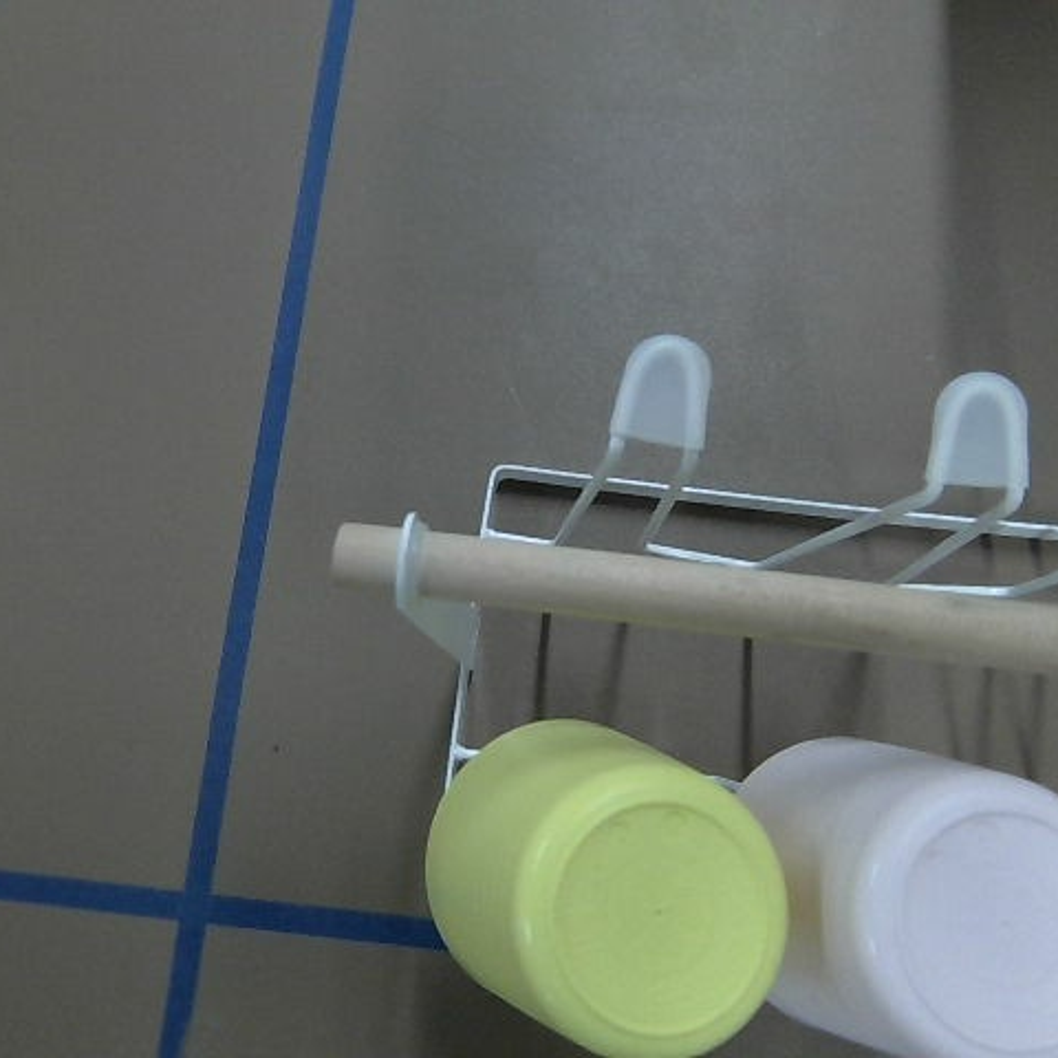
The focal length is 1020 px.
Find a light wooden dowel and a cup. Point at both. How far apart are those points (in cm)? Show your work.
Light wooden dowel: at (602, 585), depth ≈ 19.9 cm
Cup: at (607, 891), depth ≈ 20.0 cm
Gap across the image ≈ 6.0 cm
Depth gap = 20.0 − 19.9 = 0.1 cm
Total distance = √(gap across the image² + depth gap²) = √(6.0² + 0.1²) = 6.0 cm
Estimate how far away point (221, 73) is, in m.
0.434
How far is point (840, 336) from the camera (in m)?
0.390
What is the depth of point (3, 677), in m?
0.381
